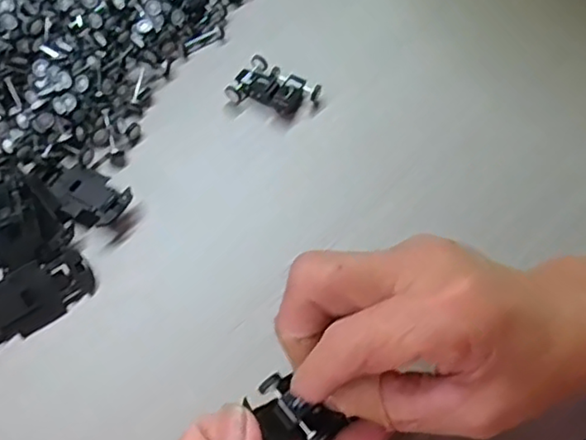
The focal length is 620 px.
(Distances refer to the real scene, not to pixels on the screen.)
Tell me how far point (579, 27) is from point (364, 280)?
362 mm

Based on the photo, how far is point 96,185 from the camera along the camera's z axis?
13.04 inches

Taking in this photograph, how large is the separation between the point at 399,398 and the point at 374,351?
0.030m

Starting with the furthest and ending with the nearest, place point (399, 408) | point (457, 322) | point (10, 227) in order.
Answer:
point (10, 227), point (399, 408), point (457, 322)

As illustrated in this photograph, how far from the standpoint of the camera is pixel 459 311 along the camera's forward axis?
203mm

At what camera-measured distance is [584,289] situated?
0.244 m

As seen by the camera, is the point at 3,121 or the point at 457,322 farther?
the point at 3,121

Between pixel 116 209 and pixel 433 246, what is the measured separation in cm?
17.3

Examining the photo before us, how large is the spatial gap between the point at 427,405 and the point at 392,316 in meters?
0.040

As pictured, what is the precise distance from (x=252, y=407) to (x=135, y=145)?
17.7 cm

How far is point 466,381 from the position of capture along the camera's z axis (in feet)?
0.712

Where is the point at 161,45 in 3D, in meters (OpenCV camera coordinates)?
(-0.081, -0.107, 0.375)

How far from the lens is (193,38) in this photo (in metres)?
0.385

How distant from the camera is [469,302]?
0.204 meters

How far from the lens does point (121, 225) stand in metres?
0.332

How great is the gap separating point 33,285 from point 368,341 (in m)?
0.183

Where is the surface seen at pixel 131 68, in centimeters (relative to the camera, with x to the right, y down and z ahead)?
(-9.9, -9.3, 37.4)

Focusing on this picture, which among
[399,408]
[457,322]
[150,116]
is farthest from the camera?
[150,116]

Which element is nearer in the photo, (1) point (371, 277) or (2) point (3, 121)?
(1) point (371, 277)

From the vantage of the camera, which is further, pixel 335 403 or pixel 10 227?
pixel 10 227

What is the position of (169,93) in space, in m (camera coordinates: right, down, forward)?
(-0.076, -0.078, 0.375)

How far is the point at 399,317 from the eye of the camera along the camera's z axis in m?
0.204

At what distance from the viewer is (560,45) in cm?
48.6
